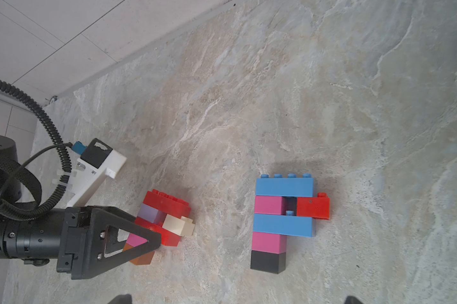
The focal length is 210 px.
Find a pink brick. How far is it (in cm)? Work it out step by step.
Pixel: (265, 242)
Edge pixels: (252, 241), (285, 244)
Span in pixels = √((285 - 252)² + (244 - 241)²) = 33 px
Real span ≈ 3.7 cm
Depth = focal length × real span / span in pixels = 210 × 3.7 / 33 = 23.5 cm
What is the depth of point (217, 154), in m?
0.325
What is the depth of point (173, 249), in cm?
33.3
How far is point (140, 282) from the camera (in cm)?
35.1
